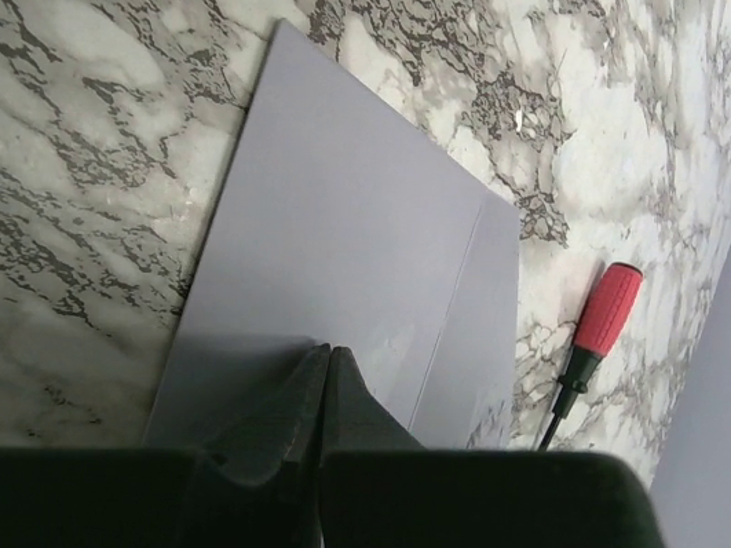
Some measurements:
> Find the real distance, not the image one, between the point at (325, 28) and the point at (388, 384). Roughly is fine.
110 mm
> Work out whether the point at (618, 353) or the point at (86, 342) is the more distant one.
The point at (618, 353)
> Say the depth of the point at (66, 103). Roughly is fine.
91 mm
> Distance of the point at (618, 353) relative to the point at (614, 419)? Roughly is fine.
74 mm
> Camera-to-point at (614, 419) range? Roughly is fine.
452 mm
> Does the point at (388, 384) appear closer to the camera than the point at (99, 33) in this picture? (Y/N)
N
